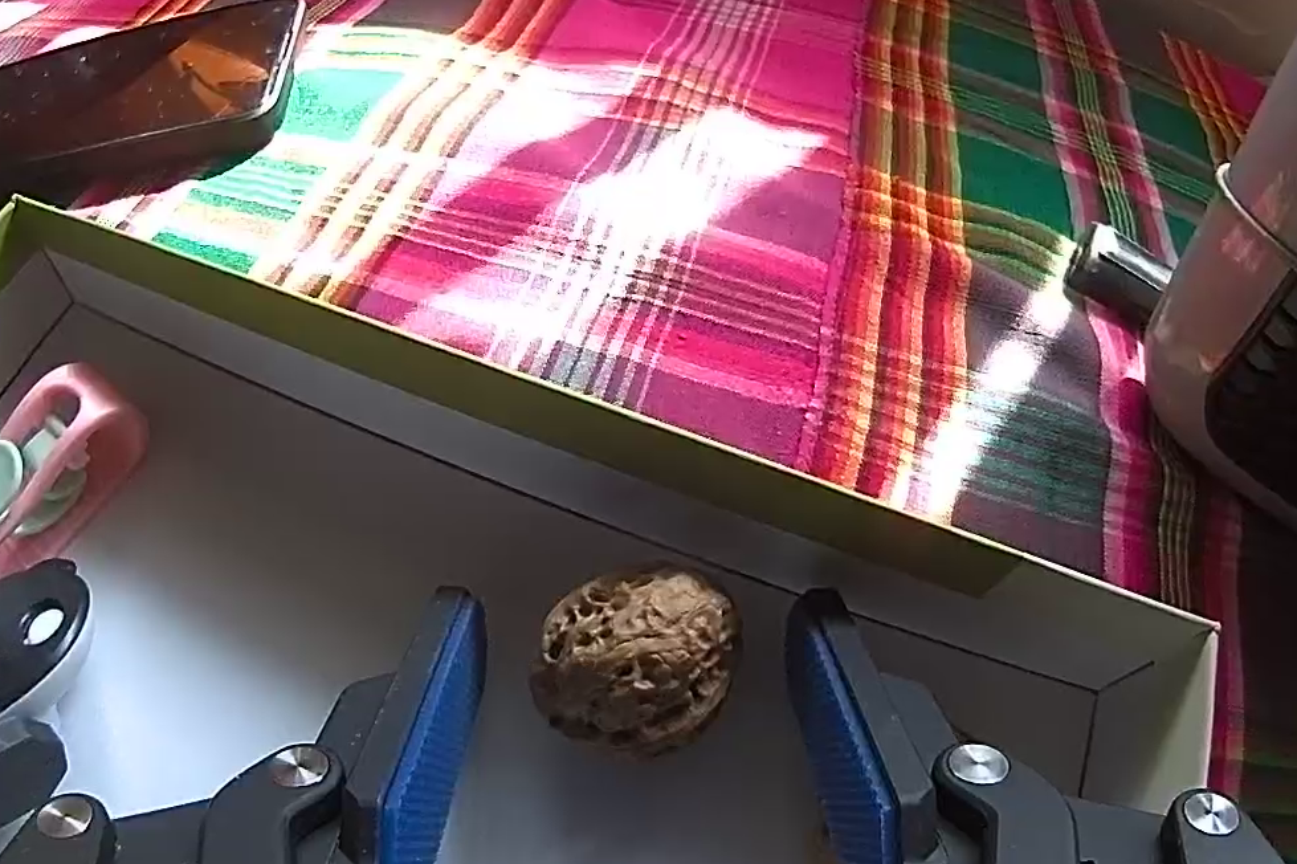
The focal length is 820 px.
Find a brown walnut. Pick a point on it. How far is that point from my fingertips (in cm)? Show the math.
Where the fingertips would meet: at (635, 628), depth ≈ 12.9 cm
Brown walnut: at (636, 663), depth ≈ 10.0 cm
Forward = object depth - fingertip depth = 10.0 - 12.9 = -2.9 cm
Right of the fingertips ≈ 0.0 cm
Down from the fingertips ≈ -0.4 cm
Total distance = √(forward² + right² + down²) = √((-2.9)² + 0.0² + (-0.4)²) = 2.9 cm
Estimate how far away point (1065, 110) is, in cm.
23.7
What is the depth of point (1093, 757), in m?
0.11
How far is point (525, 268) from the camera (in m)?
0.17
